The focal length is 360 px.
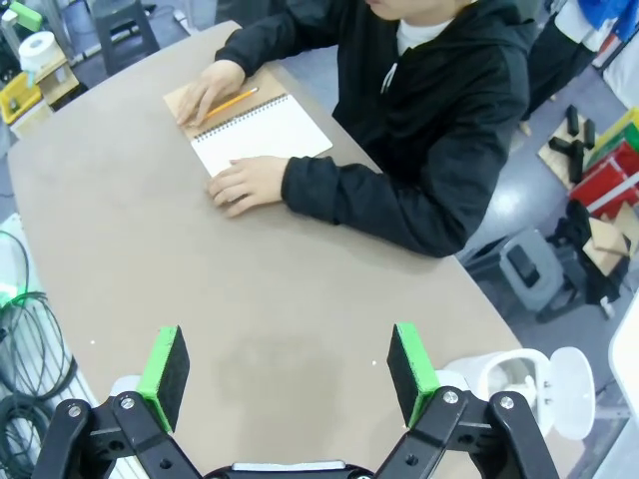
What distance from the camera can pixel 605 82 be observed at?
236.3 cm

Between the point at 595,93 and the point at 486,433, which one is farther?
the point at 595,93

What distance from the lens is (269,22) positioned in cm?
62.5

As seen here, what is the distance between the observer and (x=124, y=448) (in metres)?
0.085

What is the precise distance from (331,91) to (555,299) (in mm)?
1529

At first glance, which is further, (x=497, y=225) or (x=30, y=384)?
(x=497, y=225)

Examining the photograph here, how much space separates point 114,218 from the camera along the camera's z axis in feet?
1.739

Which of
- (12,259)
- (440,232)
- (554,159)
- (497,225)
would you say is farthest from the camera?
(554,159)

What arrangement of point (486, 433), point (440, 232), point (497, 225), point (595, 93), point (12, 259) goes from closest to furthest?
point (486, 433)
point (440, 232)
point (12, 259)
point (497, 225)
point (595, 93)

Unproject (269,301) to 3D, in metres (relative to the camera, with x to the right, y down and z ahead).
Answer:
(-0.074, 0.077, 0.517)

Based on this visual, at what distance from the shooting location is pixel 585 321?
61.48 inches

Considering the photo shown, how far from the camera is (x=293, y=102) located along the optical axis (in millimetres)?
639

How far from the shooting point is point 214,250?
0.533 meters

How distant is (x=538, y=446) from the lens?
7.0 cm

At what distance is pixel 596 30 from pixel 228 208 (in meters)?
1.646

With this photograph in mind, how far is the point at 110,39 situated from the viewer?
150.3cm

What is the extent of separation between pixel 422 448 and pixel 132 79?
2.615 feet

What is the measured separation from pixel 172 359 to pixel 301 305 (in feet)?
1.341

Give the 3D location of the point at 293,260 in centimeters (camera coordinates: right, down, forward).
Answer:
(-4.0, 1.9, 54.1)

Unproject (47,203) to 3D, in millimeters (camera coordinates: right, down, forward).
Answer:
(-492, -82, 521)

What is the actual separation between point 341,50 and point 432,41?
0.718 feet

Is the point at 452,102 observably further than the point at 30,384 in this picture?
No

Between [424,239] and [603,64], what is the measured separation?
356.0 cm
